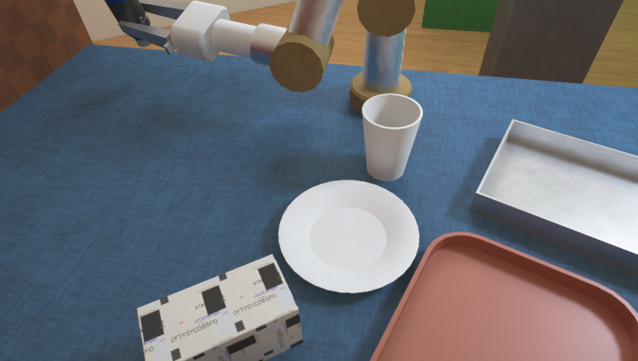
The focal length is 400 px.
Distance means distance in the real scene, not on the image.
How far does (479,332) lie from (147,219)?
408 mm

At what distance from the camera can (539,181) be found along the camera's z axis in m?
0.534

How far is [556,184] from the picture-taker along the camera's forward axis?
52.9 centimetres

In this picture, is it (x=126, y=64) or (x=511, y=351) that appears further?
(x=126, y=64)

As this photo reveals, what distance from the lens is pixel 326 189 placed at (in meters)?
0.519

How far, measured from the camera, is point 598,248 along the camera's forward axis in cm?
43.6

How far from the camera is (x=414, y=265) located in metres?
0.453

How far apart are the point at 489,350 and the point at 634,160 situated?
0.340 m

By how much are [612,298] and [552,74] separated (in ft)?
4.017

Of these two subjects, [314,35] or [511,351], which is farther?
[314,35]

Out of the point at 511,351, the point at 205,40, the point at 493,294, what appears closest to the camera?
the point at 511,351

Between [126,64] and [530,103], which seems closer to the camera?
[530,103]

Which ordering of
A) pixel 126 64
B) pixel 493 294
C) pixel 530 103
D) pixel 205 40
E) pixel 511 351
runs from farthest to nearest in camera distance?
pixel 126 64, pixel 530 103, pixel 205 40, pixel 493 294, pixel 511 351

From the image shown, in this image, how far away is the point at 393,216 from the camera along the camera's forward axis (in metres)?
0.490

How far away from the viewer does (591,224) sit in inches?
18.95

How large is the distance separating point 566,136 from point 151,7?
666mm

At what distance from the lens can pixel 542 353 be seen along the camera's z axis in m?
0.378

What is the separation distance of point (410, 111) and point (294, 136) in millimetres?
189

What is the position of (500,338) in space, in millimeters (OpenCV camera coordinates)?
(176, 154, 389)

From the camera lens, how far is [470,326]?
1.308 feet

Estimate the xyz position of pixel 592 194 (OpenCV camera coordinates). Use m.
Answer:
(0.351, 0.018, 0.515)

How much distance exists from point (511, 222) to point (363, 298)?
206mm

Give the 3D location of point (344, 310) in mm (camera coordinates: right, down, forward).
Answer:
(26, 135, 418)
